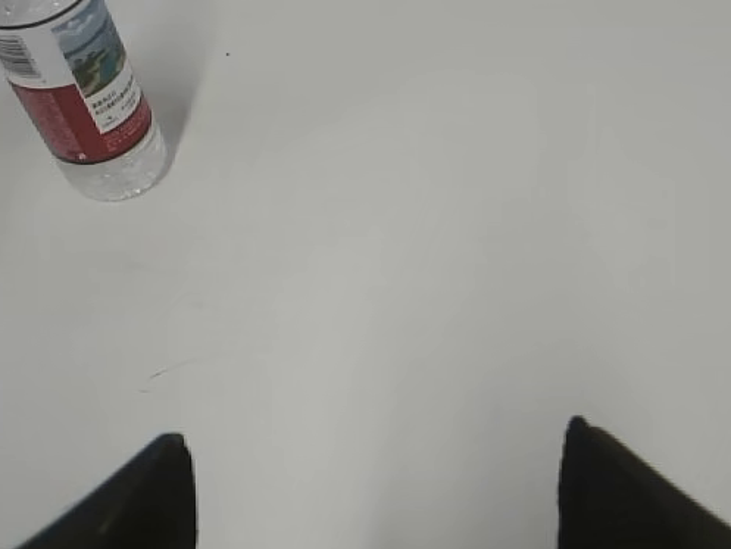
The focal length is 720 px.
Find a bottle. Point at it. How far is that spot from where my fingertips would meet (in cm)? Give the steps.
Where the fingertips would meet: at (375, 478), depth ≈ 12.1 cm
Bottle: at (58, 47), depth ≈ 36.3 cm
Forward = object depth − fingertip depth = 36.3 − 12.1 = 24.2 cm
Right of the fingertips ≈ -16.1 cm
Down from the fingertips ≈ -16.5 cm
Straight-line distance = √(forward² + right² + down²) = √(24.2² + (-16.1)² + (-16.5)²) = 33.4 cm
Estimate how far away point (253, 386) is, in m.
0.381
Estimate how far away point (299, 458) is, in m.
0.357
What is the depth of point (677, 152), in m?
0.456
